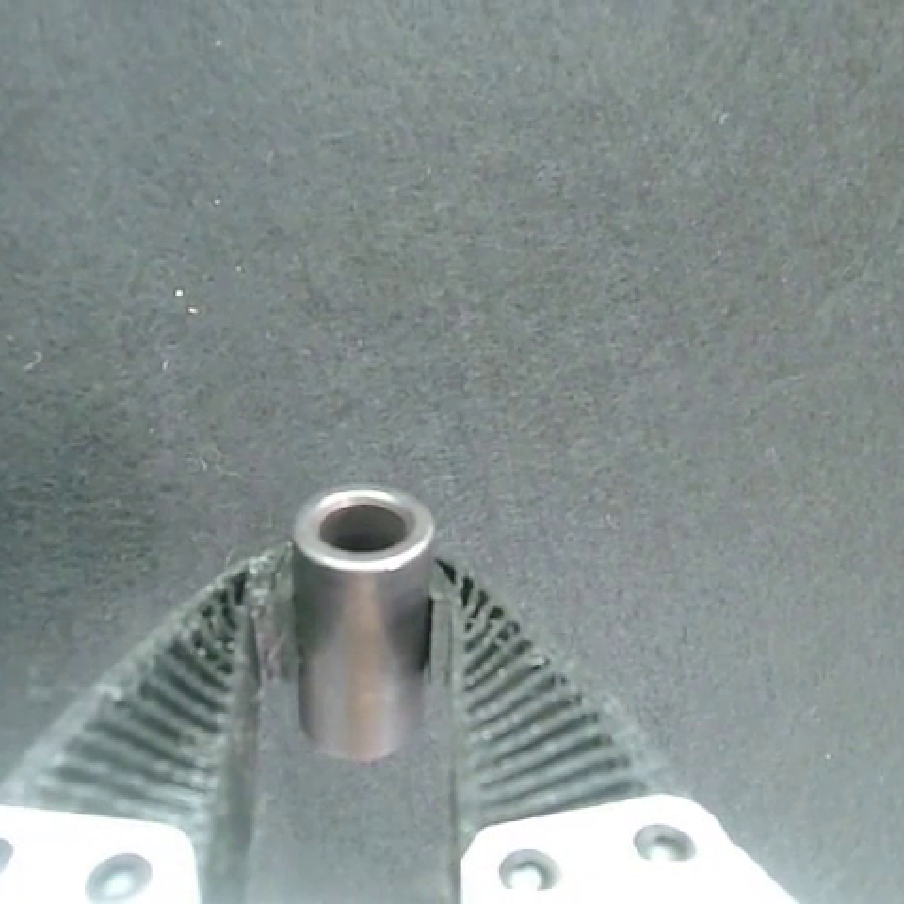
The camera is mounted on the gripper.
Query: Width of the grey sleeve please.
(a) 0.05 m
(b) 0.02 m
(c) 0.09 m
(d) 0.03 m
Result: (b)
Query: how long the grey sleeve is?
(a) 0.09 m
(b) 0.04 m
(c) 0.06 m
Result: (b)
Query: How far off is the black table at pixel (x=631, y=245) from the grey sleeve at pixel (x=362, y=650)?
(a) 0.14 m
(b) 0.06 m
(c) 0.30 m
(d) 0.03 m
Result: (a)
